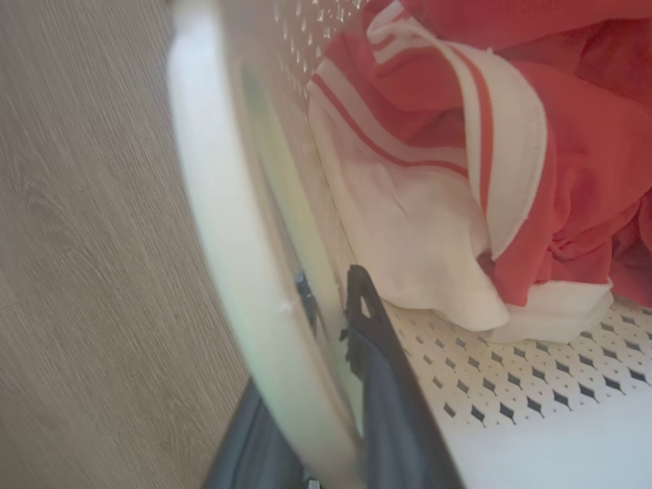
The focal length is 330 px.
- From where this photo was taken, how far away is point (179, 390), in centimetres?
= 37.7
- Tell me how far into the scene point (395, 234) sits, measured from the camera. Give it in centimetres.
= 15.6
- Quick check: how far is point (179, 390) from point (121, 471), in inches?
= 5.4
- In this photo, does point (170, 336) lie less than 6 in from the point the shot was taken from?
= No.
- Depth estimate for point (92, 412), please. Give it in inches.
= 15.0
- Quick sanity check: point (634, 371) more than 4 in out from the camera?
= Yes.
